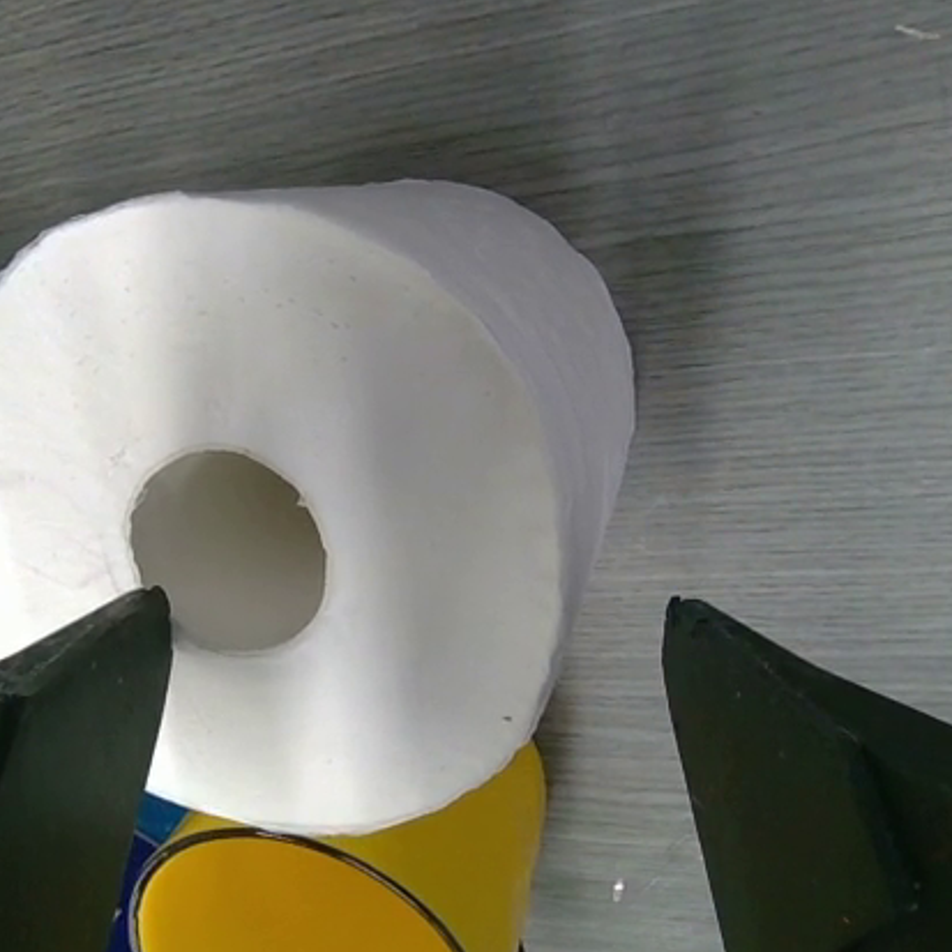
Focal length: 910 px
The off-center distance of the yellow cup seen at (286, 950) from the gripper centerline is 4cm left.
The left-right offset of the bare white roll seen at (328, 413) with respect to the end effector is 1cm left.
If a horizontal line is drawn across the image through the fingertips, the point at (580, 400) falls above it.
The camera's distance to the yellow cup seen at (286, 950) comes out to 24cm.
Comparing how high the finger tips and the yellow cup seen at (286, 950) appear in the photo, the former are higher.
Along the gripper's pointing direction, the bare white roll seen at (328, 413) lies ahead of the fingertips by 1cm.
